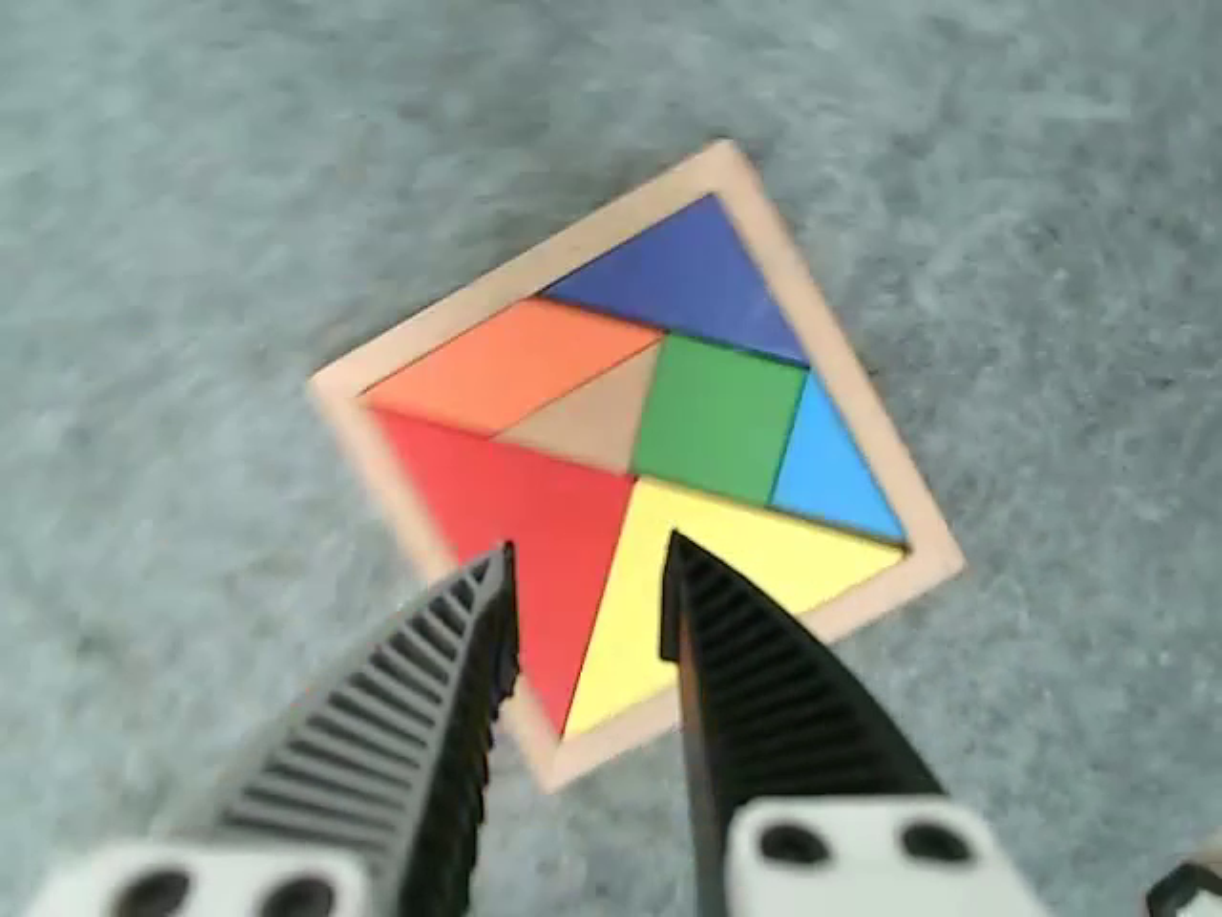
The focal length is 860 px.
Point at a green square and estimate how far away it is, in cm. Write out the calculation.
Location: (718, 419)
Edges: (644, 400), (788, 439)
Span in the image = √((788 - 644)² + (439 - 400)²) = 149 px
Physical span ≈ 3.7 cm
Depth = focal length · physical span / span in the image = 860 · 3.7 / 149 = 21.4 cm
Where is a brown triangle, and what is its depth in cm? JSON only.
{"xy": [590, 423], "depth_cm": 21.4}
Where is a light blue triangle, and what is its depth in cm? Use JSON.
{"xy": [833, 478], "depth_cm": 21.3}
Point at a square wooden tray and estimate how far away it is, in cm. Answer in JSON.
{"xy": [335, 392], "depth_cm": 21.6}
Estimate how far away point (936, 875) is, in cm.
7.1
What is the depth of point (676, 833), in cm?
22.5
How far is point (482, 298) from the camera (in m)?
0.214
